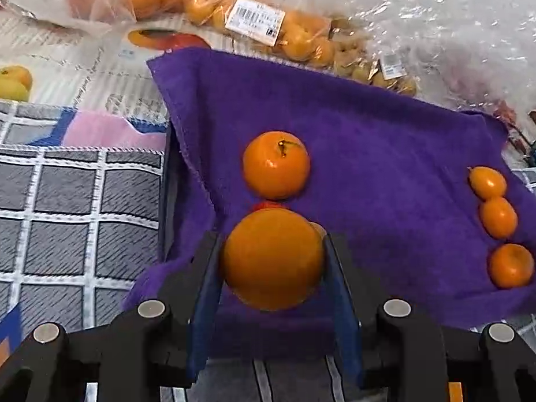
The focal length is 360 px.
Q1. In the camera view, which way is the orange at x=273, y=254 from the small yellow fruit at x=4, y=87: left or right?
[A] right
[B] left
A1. A

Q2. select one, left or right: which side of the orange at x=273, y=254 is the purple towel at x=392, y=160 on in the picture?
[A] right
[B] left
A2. A

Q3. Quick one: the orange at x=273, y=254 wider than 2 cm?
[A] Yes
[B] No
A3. A

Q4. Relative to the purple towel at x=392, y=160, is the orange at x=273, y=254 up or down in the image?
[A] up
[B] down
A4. B

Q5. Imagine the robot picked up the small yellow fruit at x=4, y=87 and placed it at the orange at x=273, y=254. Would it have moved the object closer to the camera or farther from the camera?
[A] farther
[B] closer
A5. B

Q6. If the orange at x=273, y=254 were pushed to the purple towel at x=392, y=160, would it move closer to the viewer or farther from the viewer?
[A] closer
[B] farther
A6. B

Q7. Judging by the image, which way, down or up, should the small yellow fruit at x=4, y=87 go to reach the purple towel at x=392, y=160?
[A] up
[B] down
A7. B

